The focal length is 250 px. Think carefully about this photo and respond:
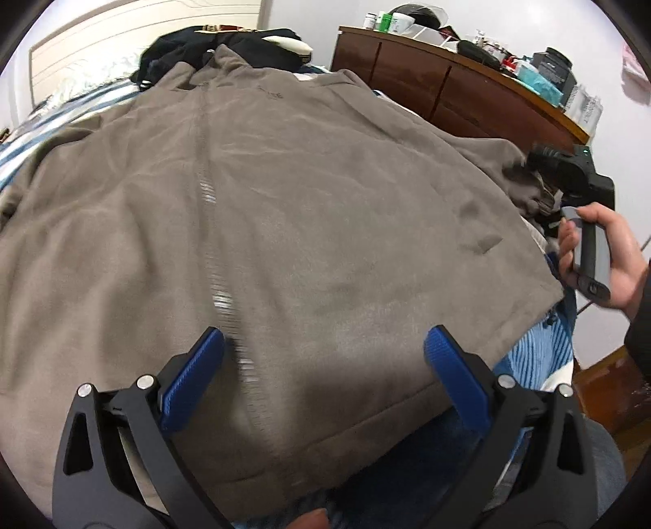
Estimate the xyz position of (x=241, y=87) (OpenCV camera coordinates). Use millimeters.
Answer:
(-128, -278, 311)

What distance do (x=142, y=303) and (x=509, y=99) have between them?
77.4 centimetres

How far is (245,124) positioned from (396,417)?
281 mm

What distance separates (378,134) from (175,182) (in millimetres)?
215

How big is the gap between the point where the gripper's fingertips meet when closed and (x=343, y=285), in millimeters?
26

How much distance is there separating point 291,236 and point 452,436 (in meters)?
0.15

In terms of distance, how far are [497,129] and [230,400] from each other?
2.466 feet

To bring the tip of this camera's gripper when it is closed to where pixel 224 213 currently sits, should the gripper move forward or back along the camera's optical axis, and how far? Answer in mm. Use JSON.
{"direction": "forward", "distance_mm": 24}

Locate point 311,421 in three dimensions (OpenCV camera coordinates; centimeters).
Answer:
(-0.4, 6.6, 9.0)

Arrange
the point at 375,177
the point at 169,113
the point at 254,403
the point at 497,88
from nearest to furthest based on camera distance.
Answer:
the point at 254,403 → the point at 375,177 → the point at 169,113 → the point at 497,88

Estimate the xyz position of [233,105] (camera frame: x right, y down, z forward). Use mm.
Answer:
(-110, -195, 253)

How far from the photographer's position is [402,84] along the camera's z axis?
0.69m

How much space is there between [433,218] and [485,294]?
69mm

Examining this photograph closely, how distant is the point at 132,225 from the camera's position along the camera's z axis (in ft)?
0.45

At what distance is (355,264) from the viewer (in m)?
0.14

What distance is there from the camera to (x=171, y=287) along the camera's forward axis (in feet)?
0.38

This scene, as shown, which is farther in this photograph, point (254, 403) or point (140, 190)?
point (140, 190)

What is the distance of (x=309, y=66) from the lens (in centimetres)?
64.1

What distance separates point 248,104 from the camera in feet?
0.84

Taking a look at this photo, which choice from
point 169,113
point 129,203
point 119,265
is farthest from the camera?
point 169,113

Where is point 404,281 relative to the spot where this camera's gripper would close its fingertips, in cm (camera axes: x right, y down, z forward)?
(4.8, -2.4, 1.1)

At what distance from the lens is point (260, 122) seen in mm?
236

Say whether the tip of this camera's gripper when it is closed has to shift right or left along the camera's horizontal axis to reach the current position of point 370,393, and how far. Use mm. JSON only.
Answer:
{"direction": "right", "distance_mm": 22}

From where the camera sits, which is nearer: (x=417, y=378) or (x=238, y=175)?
(x=417, y=378)

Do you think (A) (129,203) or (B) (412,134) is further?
(B) (412,134)

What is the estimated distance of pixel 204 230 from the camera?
0.471ft

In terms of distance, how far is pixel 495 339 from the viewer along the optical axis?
0.403 feet
